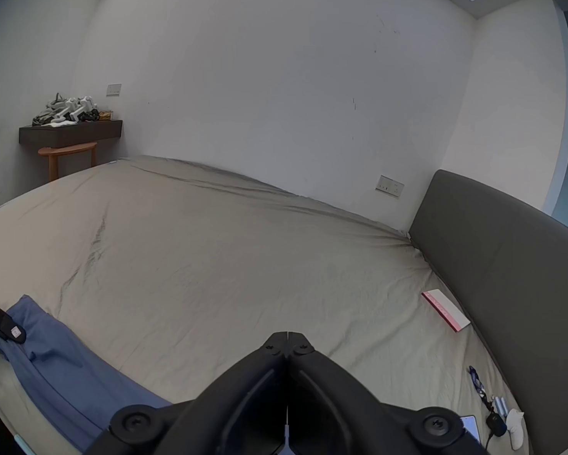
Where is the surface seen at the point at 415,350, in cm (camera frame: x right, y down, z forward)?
(34.1, 31.4, 43.7)

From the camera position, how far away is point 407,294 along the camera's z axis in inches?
26.53

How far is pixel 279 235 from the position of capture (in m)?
0.800

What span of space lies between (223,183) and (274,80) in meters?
0.690

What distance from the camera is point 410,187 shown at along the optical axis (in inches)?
49.67

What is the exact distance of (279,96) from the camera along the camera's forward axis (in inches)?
45.56

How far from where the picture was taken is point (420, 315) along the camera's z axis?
577mm

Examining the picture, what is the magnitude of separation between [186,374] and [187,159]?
139.4 centimetres

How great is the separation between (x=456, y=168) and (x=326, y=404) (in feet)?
4.830

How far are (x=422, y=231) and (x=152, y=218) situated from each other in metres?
1.395

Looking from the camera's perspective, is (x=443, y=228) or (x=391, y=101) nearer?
(x=443, y=228)

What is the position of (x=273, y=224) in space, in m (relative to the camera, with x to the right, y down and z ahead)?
(-0.043, -0.010, 0.870)

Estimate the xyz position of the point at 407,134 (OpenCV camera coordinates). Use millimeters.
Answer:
(757, -590, 1139)

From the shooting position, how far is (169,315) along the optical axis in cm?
36.7

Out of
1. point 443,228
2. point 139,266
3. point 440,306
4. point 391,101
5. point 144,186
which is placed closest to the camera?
point 139,266

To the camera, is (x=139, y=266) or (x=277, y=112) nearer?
(x=139, y=266)

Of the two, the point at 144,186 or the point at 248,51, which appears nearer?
the point at 144,186

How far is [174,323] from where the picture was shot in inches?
14.04

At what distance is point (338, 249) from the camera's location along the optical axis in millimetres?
839

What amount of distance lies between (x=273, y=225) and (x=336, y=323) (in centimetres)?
48.5

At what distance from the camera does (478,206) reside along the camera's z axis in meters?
0.734

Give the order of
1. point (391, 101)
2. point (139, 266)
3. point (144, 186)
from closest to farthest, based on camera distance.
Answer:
point (139, 266), point (144, 186), point (391, 101)

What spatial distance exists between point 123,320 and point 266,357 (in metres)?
0.391
